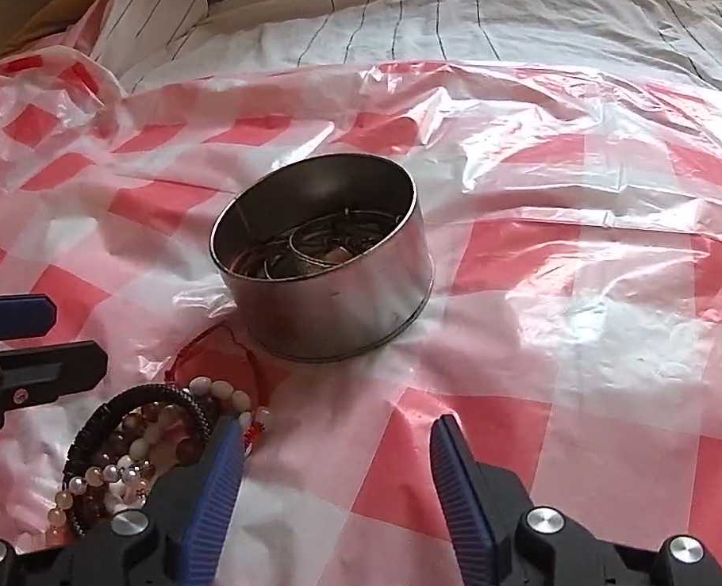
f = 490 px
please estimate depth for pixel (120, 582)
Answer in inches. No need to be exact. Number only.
2
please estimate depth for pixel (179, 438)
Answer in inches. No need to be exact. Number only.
7
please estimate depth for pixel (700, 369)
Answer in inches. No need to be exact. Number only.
6
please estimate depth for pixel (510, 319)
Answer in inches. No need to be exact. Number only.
8
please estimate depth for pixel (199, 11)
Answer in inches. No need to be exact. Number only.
28
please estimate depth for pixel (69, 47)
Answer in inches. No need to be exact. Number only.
19
